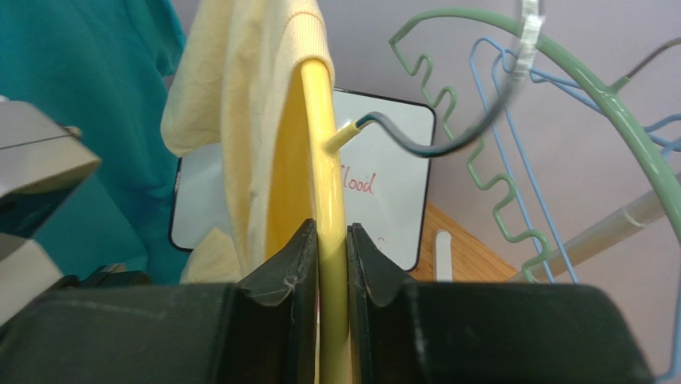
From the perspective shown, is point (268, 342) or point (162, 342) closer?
point (162, 342)

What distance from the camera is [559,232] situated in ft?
1.913

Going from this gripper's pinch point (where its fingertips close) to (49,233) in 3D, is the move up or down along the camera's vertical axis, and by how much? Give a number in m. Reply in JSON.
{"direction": "down", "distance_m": 0.023}

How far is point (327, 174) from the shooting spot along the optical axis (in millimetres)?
123

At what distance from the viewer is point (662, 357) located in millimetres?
578

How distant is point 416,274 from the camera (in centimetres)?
63.1

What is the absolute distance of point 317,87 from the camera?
13.0 centimetres

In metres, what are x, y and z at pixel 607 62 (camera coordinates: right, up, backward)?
(0.340, 0.159, -0.429)

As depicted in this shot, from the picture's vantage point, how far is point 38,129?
0.083 meters

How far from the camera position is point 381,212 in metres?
0.598

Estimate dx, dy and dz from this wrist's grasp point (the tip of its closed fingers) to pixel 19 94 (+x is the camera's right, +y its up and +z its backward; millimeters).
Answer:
(-265, 98, -136)

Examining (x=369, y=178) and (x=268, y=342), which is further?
(x=369, y=178)

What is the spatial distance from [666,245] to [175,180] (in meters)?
0.734

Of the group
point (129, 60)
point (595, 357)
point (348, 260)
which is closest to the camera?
point (595, 357)

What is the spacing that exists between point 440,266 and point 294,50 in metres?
0.570

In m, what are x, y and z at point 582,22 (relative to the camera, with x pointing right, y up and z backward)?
(0.307, 0.208, -0.425)

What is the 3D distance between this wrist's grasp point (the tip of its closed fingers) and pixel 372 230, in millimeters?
453

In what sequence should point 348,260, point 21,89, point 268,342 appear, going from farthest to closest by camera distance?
1. point 21,89
2. point 348,260
3. point 268,342

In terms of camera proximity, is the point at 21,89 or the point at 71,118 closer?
the point at 21,89

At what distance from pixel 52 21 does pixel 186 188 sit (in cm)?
29.7

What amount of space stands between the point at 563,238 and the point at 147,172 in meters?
0.674

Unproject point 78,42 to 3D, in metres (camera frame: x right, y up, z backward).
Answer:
(-0.228, 0.131, -0.302)

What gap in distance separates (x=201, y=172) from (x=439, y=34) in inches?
17.39

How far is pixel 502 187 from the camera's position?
61.2 centimetres

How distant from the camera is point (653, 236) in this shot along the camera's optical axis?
19.43 inches

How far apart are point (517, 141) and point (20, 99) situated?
0.615 metres

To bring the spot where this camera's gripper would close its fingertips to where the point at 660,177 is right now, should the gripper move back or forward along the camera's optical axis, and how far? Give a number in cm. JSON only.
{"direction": "forward", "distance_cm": 2.8}
